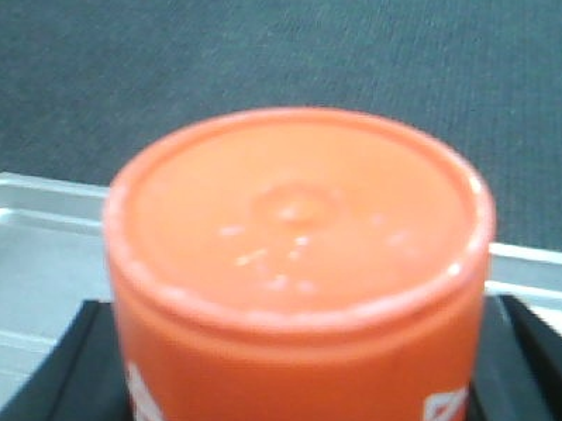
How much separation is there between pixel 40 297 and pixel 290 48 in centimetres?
14.3

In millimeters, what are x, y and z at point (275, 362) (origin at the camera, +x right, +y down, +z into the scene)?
(-1, 14, 66)

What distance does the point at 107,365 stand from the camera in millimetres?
90

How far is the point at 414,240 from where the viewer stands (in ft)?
0.24

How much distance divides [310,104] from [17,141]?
3.81 inches

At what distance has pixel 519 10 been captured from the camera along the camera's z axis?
295 mm

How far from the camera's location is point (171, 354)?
0.224 ft

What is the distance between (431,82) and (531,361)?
17.5 centimetres

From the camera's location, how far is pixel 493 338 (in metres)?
0.09

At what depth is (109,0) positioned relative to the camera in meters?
0.30

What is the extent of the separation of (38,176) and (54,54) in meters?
0.08

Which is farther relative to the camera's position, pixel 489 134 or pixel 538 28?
pixel 538 28

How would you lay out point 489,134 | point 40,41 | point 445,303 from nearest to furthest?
point 445,303
point 489,134
point 40,41

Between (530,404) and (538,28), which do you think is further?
(538,28)

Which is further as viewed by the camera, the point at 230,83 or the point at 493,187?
the point at 230,83

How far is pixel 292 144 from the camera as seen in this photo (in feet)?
0.28

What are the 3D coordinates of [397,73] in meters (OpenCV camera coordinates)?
(0.043, -0.051, 0.255)

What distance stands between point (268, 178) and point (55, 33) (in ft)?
0.74

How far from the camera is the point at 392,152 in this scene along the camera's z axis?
84 mm

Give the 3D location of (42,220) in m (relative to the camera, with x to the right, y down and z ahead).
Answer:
(-0.065, 0.003, 0.191)

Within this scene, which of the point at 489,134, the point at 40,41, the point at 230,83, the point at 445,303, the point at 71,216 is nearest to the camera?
the point at 445,303

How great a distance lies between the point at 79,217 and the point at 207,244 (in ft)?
0.42

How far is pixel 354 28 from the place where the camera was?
0.926 ft
